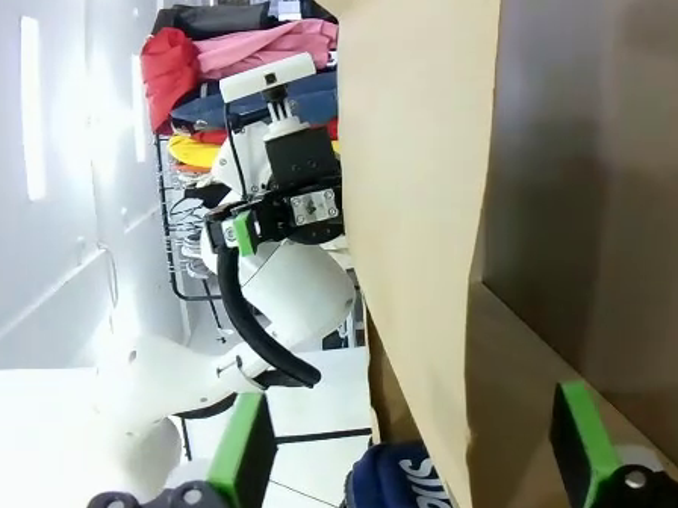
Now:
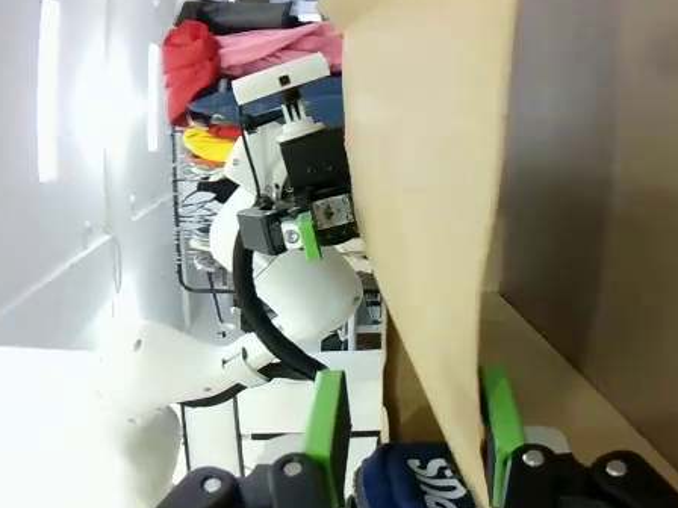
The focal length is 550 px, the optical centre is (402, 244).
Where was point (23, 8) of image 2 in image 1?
[2, 27]
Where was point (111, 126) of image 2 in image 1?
[97, 139]
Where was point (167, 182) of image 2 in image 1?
[155, 191]
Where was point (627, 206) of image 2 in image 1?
[611, 192]
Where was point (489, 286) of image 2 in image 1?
[476, 276]
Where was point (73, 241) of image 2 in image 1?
[67, 256]
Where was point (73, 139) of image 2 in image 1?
[60, 155]
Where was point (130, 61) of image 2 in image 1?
[113, 72]
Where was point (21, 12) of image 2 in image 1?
[1, 32]
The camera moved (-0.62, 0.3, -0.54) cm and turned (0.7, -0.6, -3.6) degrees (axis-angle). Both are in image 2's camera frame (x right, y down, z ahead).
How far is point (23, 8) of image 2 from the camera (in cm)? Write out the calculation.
In image 1: (2, 27)
Lens distortion: too large to triangulate
Estimated depth ≈ 232.5 cm
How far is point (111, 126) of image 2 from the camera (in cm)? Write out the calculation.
In image 1: (97, 139)
Lens distortion: too large to triangulate
Estimated depth ≈ 384.0 cm
